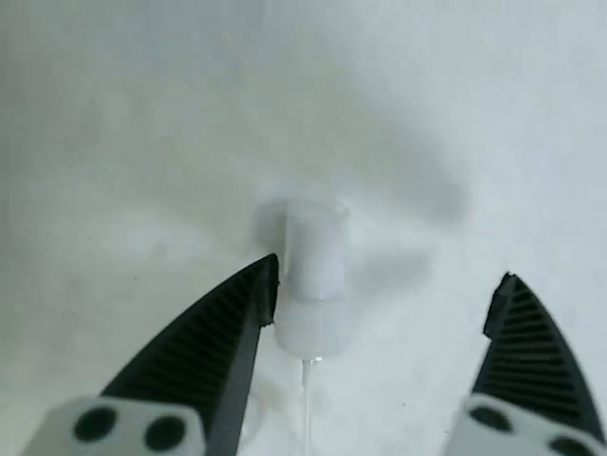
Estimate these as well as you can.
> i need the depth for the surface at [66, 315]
approx. 15.8 centimetres
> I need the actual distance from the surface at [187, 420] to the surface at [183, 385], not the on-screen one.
approx. 1.3 centimetres
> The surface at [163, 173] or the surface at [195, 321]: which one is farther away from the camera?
the surface at [163, 173]
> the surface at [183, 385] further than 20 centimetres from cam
no
